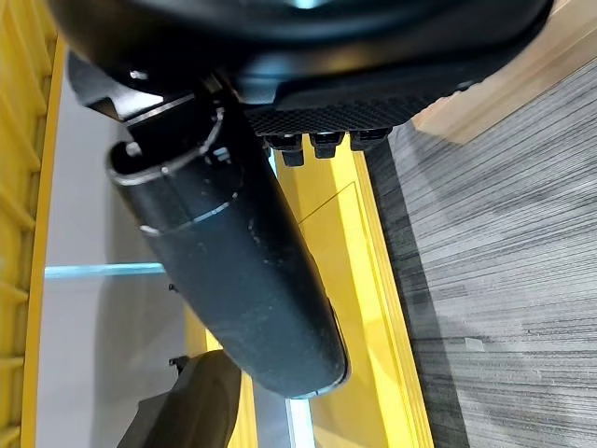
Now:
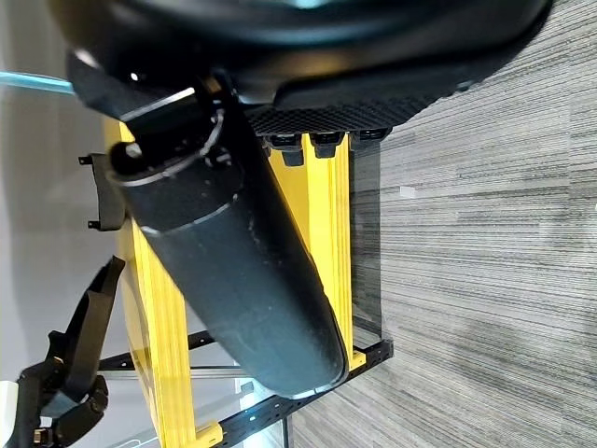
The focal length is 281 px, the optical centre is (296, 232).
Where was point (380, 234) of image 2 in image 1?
[456, 395]
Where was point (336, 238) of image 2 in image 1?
[410, 418]
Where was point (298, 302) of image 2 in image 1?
on the gripper
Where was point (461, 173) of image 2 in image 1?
[530, 332]
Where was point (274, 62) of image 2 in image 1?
on the gripper
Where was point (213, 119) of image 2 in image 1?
on the gripper
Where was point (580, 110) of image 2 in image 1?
out of view
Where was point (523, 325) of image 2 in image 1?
out of view
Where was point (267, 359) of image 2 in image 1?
on the gripper
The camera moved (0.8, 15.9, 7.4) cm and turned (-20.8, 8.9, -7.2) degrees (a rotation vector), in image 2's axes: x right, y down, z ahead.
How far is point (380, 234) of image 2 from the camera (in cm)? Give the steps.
Match in image 1: (456, 395)
Lens distortion: small
Corrected for the turn = (456, 395) rotated by (20.8, -8.9, 7.2) degrees = (375, 285)
Disparity in y = 285 − 234 = 51 px
Pixels from centre = 285 − 232 = 53 px
Depth = (focal length × move down − pixels from centre × move ahead) / disparity = (281 × 15.9 − 53 × 7.4) / 51 = (4467.9 − 392.2) / 51 = 4075.7 / 51 = 79.9 cm
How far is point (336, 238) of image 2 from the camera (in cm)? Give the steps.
Match in image 1: (410, 418)
Lens distortion: small
Corrected for the turn = (410, 418) rotated by (20.8, -8.9, 7.2) degrees = (335, 299)
Disparity in y = 299 − 238 = 61 px
Pixels from centre = 299 − 232 = 67 px
Depth = (focal length × move down − pixels from centre × move ahead) / disparity = (281 × 15.9 − 67 × 7.4) / 61 = (4467.9 − 495.8) / 61 = 3972.1 / 61 = 65.1 cm
